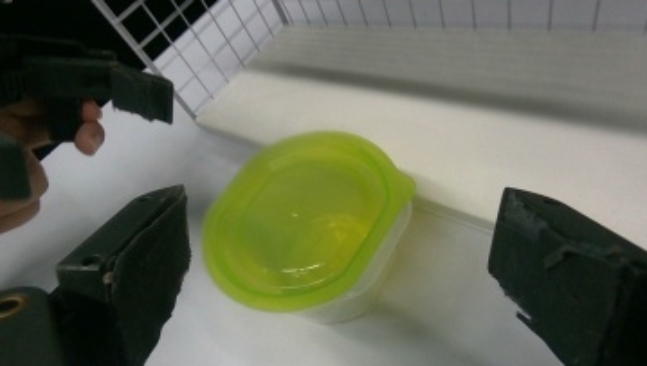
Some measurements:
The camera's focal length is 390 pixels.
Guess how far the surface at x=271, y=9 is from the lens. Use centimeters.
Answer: 48.4
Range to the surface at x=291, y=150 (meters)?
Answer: 0.224
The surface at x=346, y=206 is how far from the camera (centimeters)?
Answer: 20.0
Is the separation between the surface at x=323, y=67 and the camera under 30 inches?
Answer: Yes
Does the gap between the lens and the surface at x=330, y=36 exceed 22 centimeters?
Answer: Yes
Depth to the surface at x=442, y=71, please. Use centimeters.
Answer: 29.2
